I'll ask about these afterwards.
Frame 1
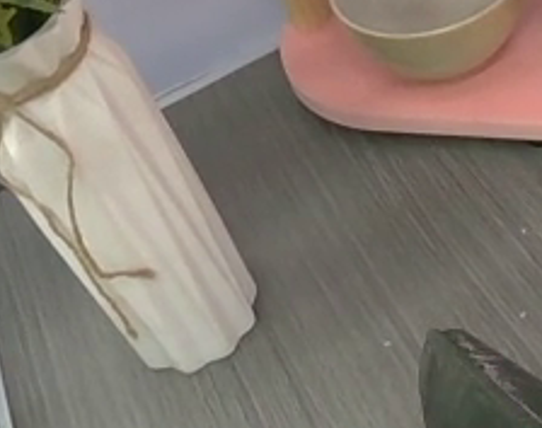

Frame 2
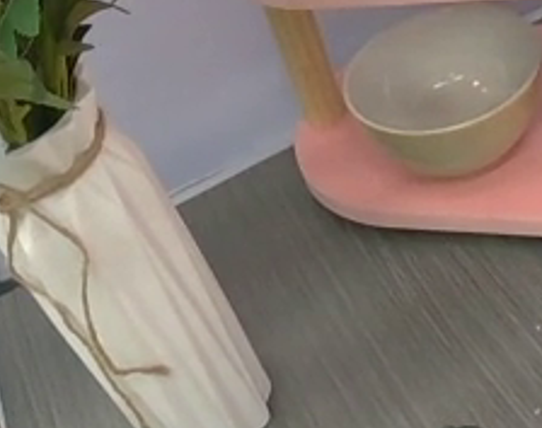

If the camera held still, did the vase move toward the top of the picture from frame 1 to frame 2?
no

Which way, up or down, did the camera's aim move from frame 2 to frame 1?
down

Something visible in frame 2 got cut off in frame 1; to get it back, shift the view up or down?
up

